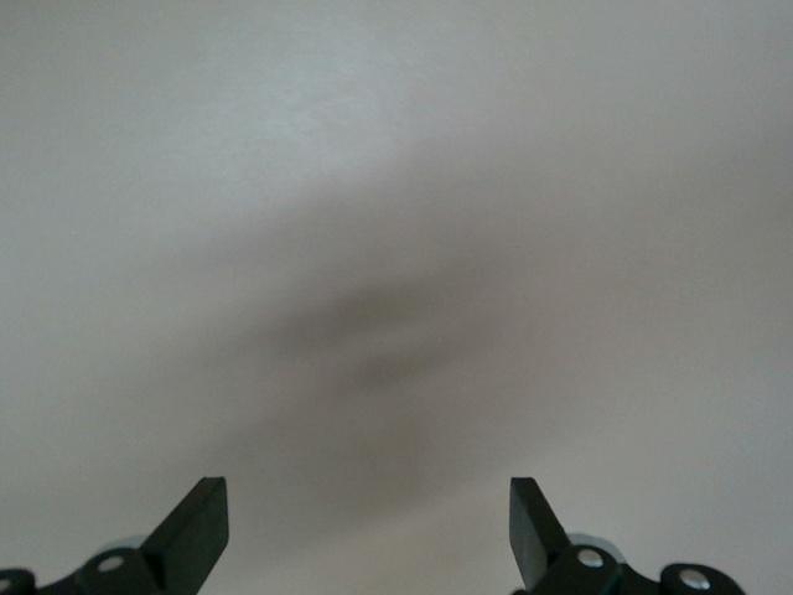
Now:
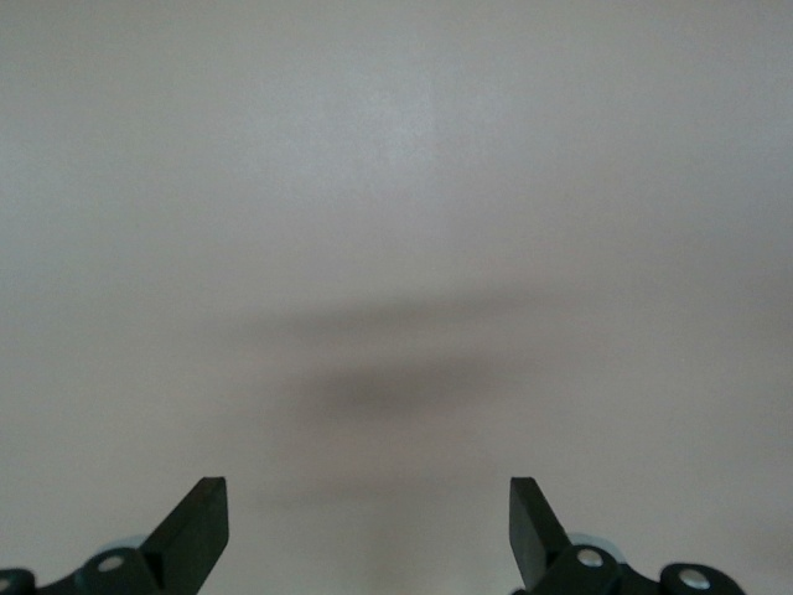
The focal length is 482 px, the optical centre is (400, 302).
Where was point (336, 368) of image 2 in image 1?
[349, 487]
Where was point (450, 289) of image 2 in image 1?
[466, 365]
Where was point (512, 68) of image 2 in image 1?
[489, 69]
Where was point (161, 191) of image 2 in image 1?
[60, 344]
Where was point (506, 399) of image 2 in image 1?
[556, 465]
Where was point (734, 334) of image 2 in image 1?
out of view
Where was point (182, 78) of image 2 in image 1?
[34, 191]
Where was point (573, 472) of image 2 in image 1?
[644, 516]
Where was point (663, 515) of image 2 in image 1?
[749, 530]
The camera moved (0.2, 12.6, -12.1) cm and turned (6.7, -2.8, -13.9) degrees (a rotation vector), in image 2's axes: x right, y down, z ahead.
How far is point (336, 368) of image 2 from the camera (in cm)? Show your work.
In image 1: (349, 487)
Lens distortion: small
With the camera's turn undone = (349, 487) rotated by (-6.7, 2.8, 13.9) degrees = (319, 537)
Shift in y = 537 - 368 = 169 px
Pixels from centre = 537 - 302 = 235 px
Depth = (focal length * move down - pixels from centre * move ahead) / shift = (482 * 12.6 - 235 * (-12.1)) / 169 = (6073.2 - (-2843.5)) / 169 = 8916.7 / 169 = 52.8 cm
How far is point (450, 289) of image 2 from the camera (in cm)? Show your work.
In image 1: (466, 365)
Lens distortion: small
With the camera's turn undone = (466, 365) rotated by (-6.7, 2.8, 13.9) degrees = (467, 441)
Shift in y = 441 - 289 = 152 px
Pixels from centre = 441 - 302 = 139 px
Depth = (focal length * move down - pixels from centre * move ahead) / shift = (482 * 12.6 - 139 * (-12.1)) / 152 = (6073.2 - (-1681.9)) / 152 = 7755.1 / 152 = 51.0 cm
